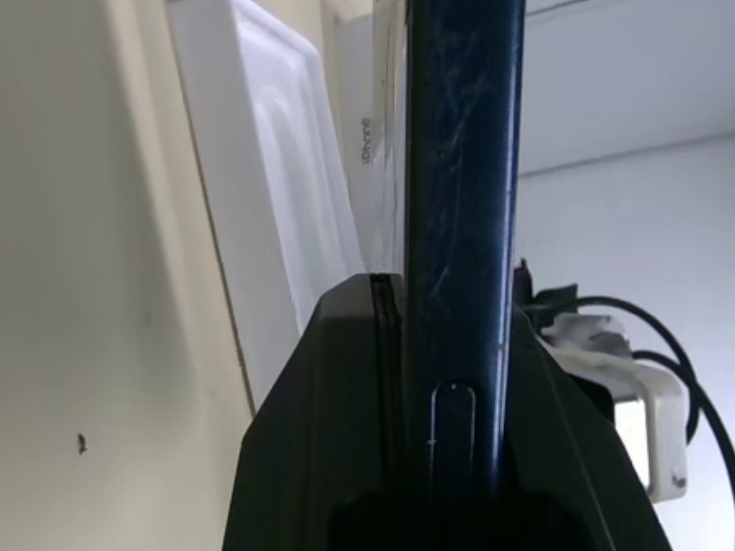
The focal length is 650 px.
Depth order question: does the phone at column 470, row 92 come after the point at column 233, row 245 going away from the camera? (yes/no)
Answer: no
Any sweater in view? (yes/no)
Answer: no
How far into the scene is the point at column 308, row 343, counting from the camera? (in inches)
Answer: 3.0 in, roughly.
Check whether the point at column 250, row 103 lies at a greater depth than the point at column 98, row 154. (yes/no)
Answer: yes
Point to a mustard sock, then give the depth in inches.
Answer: I can't see the mustard sock here.
